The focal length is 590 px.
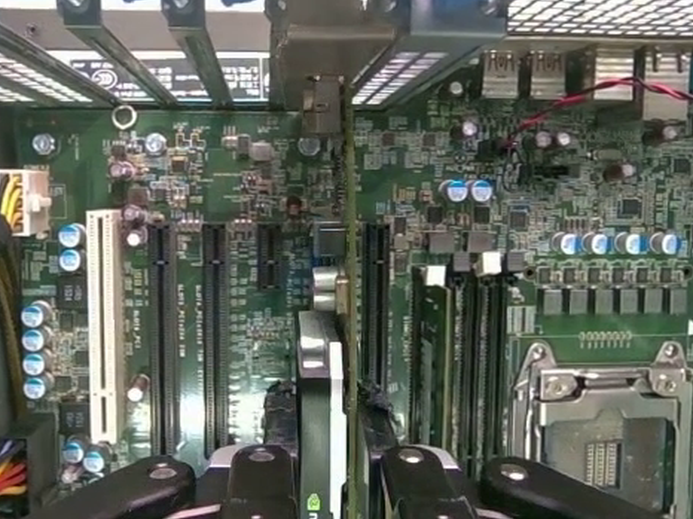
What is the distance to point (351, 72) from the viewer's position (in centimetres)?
15.5

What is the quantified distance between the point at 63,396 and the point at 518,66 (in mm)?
211

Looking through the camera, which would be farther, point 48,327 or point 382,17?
point 48,327

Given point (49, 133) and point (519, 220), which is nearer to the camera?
point (49, 133)

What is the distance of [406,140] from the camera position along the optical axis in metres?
0.228

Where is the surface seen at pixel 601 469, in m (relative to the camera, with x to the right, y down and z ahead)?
(0.104, 0.086, 0.252)

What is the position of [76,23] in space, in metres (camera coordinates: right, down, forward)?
(-0.053, -0.046, 0.108)

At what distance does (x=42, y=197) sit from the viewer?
7.96 inches

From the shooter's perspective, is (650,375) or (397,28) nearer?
(397,28)

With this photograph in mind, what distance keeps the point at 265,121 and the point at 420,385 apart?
0.393 ft

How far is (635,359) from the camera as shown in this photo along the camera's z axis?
0.250 m

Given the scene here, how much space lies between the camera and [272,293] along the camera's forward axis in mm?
227

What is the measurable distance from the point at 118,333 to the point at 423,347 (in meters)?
0.116

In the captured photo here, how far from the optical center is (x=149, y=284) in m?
0.218

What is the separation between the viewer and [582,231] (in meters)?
0.241

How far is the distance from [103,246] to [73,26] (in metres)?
0.112

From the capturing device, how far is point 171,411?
224mm
